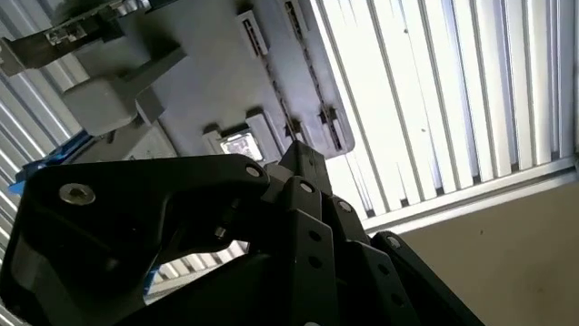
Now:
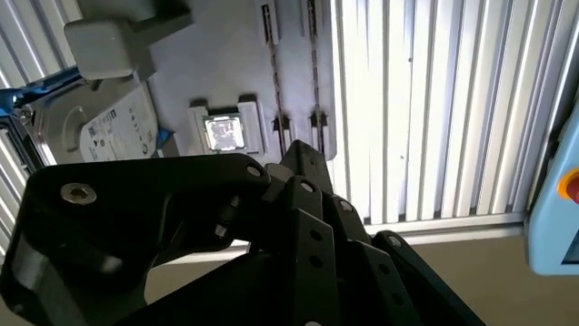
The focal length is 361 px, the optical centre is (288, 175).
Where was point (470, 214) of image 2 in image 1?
[513, 171]
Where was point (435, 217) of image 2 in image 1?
[476, 182]
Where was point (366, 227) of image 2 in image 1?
[404, 209]
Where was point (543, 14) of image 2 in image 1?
out of view
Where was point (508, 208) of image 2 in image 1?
[554, 156]
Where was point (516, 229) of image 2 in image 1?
[569, 175]
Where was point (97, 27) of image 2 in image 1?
[90, 88]
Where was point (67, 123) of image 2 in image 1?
hidden
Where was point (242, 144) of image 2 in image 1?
[260, 157]
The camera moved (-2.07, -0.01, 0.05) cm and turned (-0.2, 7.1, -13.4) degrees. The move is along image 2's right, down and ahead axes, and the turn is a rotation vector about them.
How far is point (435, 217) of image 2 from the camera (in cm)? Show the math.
Same point in image 1: (476, 182)
Lens distortion: small
With the camera's turn undone = (476, 182) rotated by (0.2, -7.1, 13.4) degrees = (417, 216)
Shift in x = 417 - 435 = -18 px
Pixels from centre = 417 - 288 = 129 px
Depth = (focal length * move right - pixels from centre * move ahead) / shift = (361 * (-2.07) - 129 * 0.05) / (-18) = (-747.27 - 6.45) / (-18) = -753.72 / (-18) = 41.9 cm
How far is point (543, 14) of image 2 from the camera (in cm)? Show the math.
Same point in image 1: out of view, so can't triangulate
Estimated depth ~ 30.0 cm
